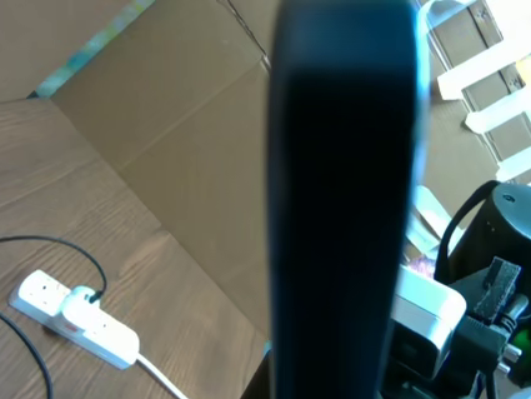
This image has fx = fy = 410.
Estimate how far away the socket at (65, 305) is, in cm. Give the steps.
Physical size ≈ 20.3 cm
Edge pixels: (23, 281), (139, 348)
Size in the image = √((139 − 23)² + (348 − 281)²) = 134 px
Depth = focal length × physical size ÷ size in the image = 410 × 20.3 ÷ 134 = 62.1 cm
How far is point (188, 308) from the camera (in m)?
0.89
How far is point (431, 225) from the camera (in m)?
0.99
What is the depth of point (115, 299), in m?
0.72
